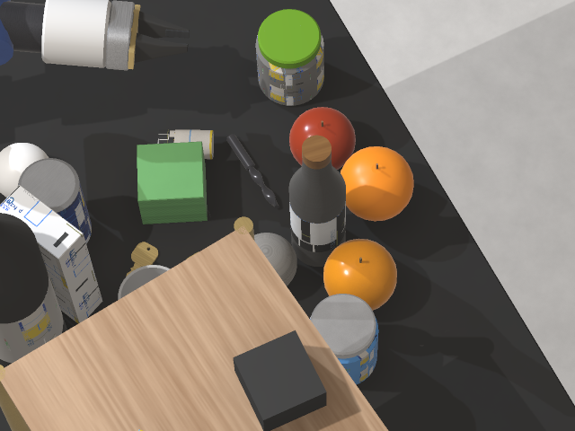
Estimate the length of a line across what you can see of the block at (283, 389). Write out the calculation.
Real span: about 7.1 cm
Opposite edges: (263, 345), (297, 417)
Span in the image = sqrt((297 - 263)^2 + (417 - 345)^2) = 80 px
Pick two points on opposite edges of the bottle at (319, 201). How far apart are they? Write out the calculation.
Real span: about 5.8 cm
Opposite edges: (289, 201), (345, 201)
Span in the image = 345 - 289 = 56 px
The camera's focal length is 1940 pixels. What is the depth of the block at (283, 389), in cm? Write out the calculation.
Distance from the camera = focal length * real span / span in the image = 1940 * 7.1 / 80 = 172.2 cm
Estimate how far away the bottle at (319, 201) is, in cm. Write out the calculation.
Distance from the camera = focal length * real span / span in the image = 1940 * 5.8 / 56 = 200.9 cm
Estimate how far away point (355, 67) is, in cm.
225.1
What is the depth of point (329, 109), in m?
2.163
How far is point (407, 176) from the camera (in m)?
2.122
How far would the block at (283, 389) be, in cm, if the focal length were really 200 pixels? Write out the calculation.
Distance from the camera = focal length * real span / span in the image = 200 * 7.1 / 80 = 17.8 cm
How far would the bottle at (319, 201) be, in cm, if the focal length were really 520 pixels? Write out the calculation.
Distance from the camera = focal length * real span / span in the image = 520 * 5.8 / 56 = 53.9 cm
